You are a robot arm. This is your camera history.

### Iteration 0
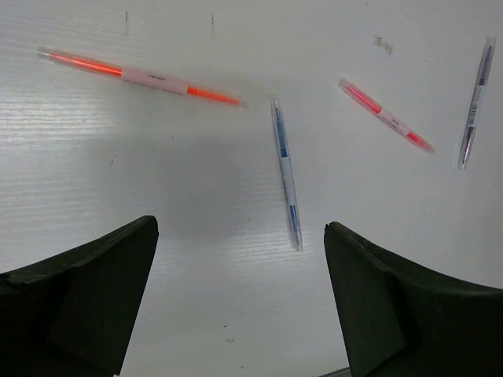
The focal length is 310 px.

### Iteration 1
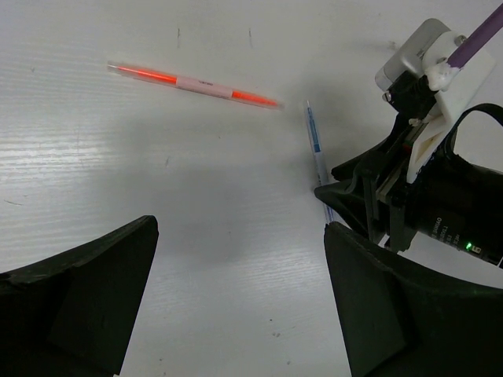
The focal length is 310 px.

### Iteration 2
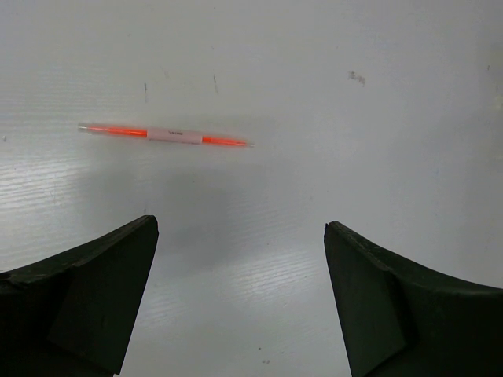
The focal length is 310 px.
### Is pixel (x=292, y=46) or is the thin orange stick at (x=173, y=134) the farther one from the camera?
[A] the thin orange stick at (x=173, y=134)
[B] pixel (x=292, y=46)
B

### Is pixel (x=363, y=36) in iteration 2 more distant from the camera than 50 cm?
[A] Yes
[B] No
B

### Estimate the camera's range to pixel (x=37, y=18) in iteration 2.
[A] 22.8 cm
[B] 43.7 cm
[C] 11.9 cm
A

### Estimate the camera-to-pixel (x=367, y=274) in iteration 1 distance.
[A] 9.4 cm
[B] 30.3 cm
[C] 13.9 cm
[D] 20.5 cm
A

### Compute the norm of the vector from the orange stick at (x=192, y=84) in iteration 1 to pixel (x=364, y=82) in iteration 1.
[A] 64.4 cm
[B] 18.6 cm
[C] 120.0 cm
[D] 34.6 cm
B

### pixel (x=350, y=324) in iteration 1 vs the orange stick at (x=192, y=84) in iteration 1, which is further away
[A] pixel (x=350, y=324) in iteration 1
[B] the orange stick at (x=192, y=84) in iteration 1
B

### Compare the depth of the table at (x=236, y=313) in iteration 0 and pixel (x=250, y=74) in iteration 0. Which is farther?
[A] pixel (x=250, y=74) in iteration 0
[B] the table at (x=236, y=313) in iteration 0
B

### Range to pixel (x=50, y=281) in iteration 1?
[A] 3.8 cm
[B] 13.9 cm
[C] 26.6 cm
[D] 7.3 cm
D

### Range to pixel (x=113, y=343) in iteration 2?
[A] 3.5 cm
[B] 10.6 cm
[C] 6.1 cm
B

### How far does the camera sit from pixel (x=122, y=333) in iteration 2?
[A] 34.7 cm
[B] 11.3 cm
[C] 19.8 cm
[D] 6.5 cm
B

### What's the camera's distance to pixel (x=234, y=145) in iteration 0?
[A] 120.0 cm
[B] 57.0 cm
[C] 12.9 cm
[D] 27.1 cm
D

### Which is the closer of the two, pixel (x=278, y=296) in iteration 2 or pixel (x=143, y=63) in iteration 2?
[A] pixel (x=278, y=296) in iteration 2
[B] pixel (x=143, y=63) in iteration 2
B

